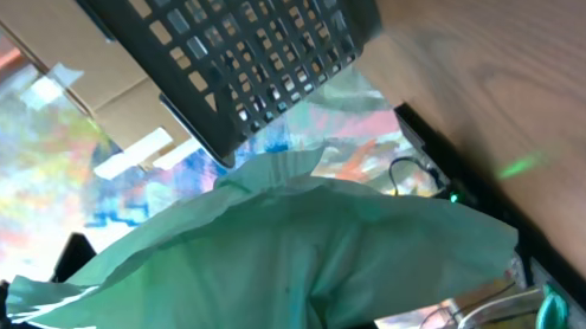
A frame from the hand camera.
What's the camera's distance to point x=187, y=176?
107.0 cm.
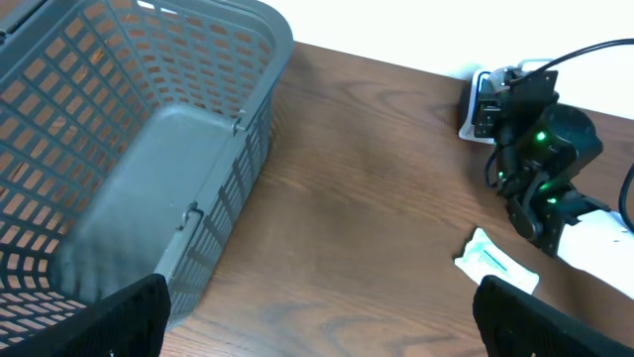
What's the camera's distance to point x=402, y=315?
51.8 cm.
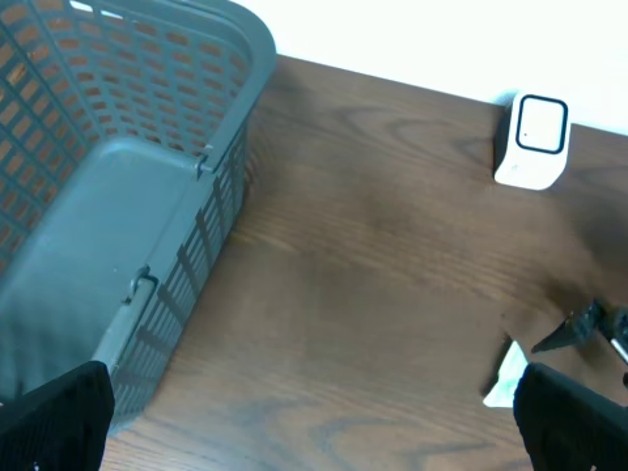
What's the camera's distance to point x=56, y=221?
55.8 cm.
